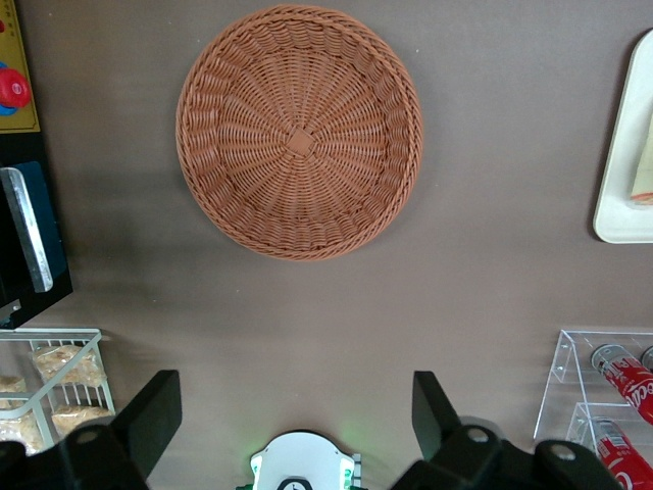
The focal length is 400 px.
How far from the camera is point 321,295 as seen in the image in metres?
0.599

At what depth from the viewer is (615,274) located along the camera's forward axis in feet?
1.859

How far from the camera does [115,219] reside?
0.568 metres

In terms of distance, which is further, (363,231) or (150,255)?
(150,255)

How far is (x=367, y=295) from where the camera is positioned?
1.955 feet

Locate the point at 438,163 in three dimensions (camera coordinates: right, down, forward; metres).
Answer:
(0.144, -0.114, 0.521)

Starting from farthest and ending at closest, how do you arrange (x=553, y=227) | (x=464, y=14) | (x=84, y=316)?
(x=84, y=316), (x=553, y=227), (x=464, y=14)

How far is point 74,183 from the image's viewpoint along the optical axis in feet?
1.805

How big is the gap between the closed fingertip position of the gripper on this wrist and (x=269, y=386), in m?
0.538

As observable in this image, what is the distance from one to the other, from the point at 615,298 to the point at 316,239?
451 mm

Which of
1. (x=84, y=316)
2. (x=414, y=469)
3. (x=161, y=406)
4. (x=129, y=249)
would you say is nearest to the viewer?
(x=414, y=469)

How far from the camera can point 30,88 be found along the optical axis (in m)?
0.480

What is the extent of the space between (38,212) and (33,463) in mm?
483

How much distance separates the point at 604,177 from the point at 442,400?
20.81 inches

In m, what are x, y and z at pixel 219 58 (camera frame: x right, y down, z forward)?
(-0.125, -0.219, 0.451)

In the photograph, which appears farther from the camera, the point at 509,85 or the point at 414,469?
the point at 509,85

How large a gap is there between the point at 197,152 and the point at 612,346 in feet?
2.184

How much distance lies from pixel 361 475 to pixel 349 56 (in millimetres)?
697

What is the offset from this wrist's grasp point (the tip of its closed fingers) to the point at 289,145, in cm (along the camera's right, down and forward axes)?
(-4.0, -18.8, 34.9)

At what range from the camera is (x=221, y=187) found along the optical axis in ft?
1.707

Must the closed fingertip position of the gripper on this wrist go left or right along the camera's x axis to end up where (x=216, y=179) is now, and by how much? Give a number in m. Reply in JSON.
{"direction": "left", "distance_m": 0.135}

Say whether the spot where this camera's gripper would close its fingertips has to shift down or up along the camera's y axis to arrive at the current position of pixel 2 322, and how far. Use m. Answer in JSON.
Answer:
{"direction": "down", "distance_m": 0.033}

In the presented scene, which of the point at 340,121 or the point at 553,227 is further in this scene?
the point at 553,227

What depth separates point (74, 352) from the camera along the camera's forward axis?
61.6 cm

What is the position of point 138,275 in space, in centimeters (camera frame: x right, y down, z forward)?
(-29.0, 3.8, 59.9)

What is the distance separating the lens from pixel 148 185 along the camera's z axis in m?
0.548

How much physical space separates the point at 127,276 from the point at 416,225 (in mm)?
439
